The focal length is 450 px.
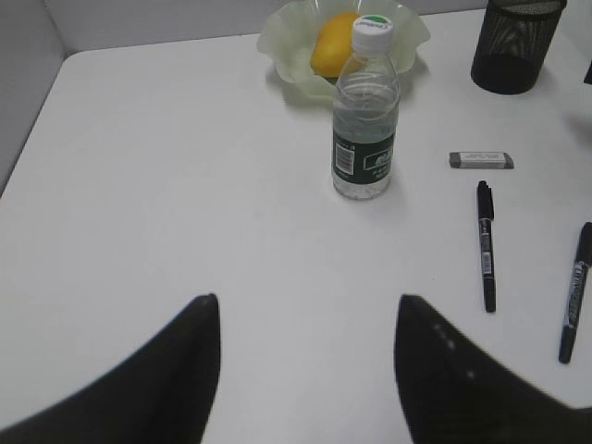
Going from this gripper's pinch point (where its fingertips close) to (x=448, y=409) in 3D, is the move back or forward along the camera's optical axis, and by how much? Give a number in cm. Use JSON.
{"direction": "back", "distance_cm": 3.8}

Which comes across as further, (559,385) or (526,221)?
(526,221)

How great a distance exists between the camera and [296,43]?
0.621 meters

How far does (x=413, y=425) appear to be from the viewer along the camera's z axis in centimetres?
10.5

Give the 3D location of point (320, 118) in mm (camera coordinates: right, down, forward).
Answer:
(29, -104, 543)

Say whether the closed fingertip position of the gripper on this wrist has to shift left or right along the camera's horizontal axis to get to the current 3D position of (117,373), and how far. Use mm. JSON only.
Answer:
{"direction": "left", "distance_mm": 34}

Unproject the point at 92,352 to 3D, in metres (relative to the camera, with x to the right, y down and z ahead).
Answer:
(-0.162, 0.117, 0.367)

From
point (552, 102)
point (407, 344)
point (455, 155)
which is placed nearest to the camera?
point (407, 344)

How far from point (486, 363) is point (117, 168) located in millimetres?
488

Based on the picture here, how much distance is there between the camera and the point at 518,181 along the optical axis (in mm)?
457

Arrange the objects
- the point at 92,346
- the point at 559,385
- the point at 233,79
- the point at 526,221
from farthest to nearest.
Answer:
the point at 233,79, the point at 526,221, the point at 92,346, the point at 559,385

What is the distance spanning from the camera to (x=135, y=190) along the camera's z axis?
48.5cm

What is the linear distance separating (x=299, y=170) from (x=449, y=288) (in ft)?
0.640

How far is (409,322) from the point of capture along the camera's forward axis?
0.104 m

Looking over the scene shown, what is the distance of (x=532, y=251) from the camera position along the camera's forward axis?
0.403 m

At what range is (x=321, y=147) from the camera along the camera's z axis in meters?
0.510

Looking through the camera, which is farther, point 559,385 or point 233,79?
point 233,79

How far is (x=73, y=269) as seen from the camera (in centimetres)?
42.2

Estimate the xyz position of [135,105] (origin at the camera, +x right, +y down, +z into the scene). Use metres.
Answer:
(-0.205, -0.128, 0.583)

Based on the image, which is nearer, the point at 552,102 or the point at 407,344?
the point at 407,344

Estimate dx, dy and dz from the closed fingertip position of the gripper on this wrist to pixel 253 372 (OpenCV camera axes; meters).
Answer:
(-0.035, 0.091, 0.229)

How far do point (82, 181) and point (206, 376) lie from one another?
0.449m

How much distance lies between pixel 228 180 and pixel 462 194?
0.785 feet

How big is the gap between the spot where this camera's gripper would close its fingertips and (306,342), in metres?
0.252

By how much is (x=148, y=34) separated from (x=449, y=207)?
0.500 metres

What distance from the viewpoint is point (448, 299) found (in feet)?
1.242

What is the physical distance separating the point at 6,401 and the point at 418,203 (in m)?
0.385
